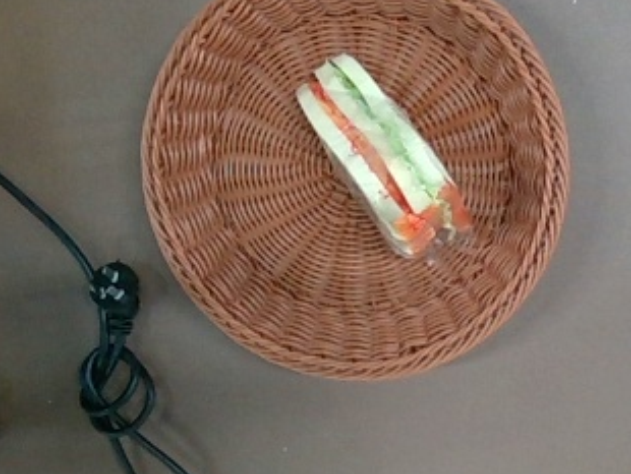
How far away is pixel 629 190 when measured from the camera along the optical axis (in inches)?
21.89

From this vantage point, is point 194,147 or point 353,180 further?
point 194,147

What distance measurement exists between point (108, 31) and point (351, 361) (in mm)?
300

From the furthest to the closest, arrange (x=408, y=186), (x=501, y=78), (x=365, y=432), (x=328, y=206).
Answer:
(x=365, y=432) → (x=328, y=206) → (x=501, y=78) → (x=408, y=186)

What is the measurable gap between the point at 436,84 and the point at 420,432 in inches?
10.69

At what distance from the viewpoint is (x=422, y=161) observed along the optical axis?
0.480 metres

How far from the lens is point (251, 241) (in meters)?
0.607

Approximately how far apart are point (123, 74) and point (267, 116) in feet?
0.380

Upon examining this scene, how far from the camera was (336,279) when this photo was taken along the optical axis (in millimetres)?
598

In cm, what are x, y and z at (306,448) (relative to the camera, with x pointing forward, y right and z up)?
(64.2, -0.7, -17.3)

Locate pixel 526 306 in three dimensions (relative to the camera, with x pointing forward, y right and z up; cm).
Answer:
(58.6, 16.1, -5.3)

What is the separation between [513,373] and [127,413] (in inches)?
12.46

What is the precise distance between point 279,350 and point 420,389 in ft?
0.392

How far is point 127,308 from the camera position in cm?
62.9

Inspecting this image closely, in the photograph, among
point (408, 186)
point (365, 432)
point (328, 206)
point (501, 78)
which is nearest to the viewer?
point (408, 186)

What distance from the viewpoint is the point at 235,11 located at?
0.543 metres

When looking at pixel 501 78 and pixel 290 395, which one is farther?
pixel 290 395

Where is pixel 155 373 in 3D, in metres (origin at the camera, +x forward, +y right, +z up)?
(0.656, -0.127, -0.111)

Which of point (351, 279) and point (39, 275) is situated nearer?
point (351, 279)

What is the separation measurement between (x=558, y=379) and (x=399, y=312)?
137 mm

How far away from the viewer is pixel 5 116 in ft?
2.099

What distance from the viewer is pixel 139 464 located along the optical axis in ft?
2.208

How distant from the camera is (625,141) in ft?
1.807
